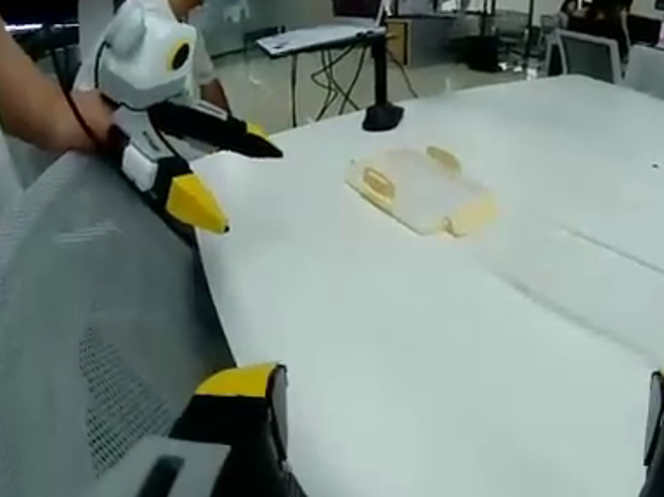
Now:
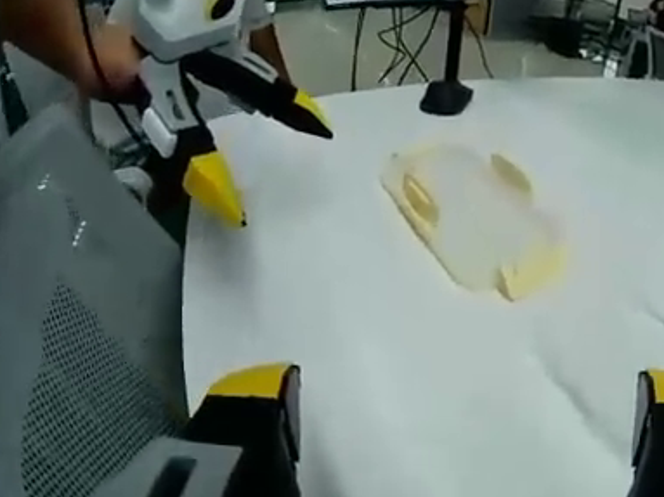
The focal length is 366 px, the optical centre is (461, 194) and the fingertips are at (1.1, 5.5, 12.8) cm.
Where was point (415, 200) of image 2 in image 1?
[375, 184]
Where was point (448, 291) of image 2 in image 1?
[410, 238]
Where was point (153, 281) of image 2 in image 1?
[176, 276]
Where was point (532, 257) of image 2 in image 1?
[471, 208]
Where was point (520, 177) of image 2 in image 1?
[452, 159]
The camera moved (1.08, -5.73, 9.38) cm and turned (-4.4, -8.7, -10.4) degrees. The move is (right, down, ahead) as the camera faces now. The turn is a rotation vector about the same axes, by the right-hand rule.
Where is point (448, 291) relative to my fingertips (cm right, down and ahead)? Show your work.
In image 1: (410, 238)
Lens distortion: small
Corrected for the turn = (410, 238) rotated by (4.4, 8.7, 10.4) degrees = (461, 205)
Parallax in y = 205 − 291 = -86 px
Pixels from centre = 205 − 194 = 11 px
Depth = (focal length × move down − pixels from centre × move ahead) ÷ parallax = (366 × (-5.73) − 11 × 9.38) ÷ (-86) = (-2097.18 − 103.18) ÷ (-86) = -2200.36 ÷ (-86) = 25.6 cm
Right of the camera ≈ -1.0 cm
Down from the camera ≈ 7.0 cm
From the fingertips = (right, down, depth) − fingertips = (-1.0, 7.0, 25.6) − (1.1, 5.5, 12.8) = (-2.1, 1.5, 12.8) cm
If I closed now, would that point be between the fingertips? no
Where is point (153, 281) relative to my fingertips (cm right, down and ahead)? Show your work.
In image 1: (176, 276)
Lens distortion: too large to triangulate
Depth by eye ≈ 19.7 cm
Right of the camera ≈ -23.2 cm
Down from the camera ≈ 6.5 cm
From the fingertips = (right, down, depth) − fingertips = (-23.2, 6.5, 19.7) − (1.1, 5.5, 12.8) = (-24.3, 1.0, 6.9) cm
If I closed now, would that point be between the fingertips? no
